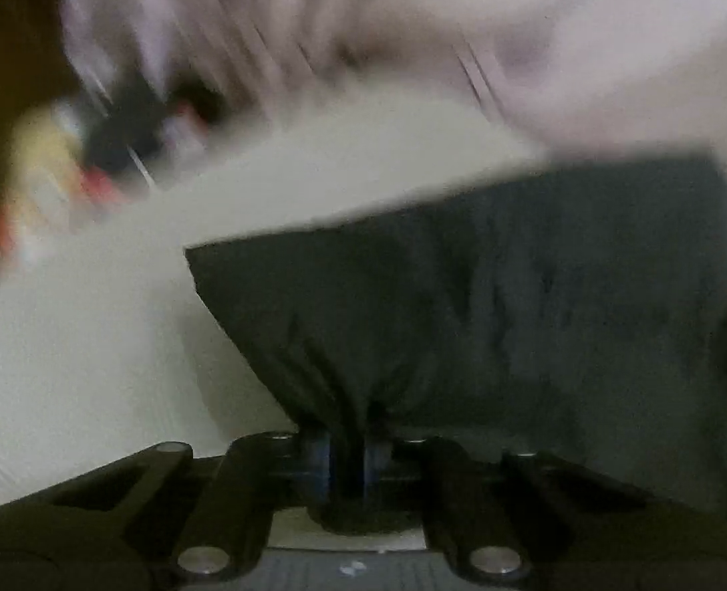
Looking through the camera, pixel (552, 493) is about 76 mm away.
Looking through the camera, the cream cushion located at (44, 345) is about 158 mm away.
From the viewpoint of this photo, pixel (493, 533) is 66 mm away.
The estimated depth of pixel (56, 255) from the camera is 187 mm.
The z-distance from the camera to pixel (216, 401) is 173 mm.
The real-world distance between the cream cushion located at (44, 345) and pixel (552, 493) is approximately 175 mm.
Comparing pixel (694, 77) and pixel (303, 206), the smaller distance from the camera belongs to pixel (303, 206).
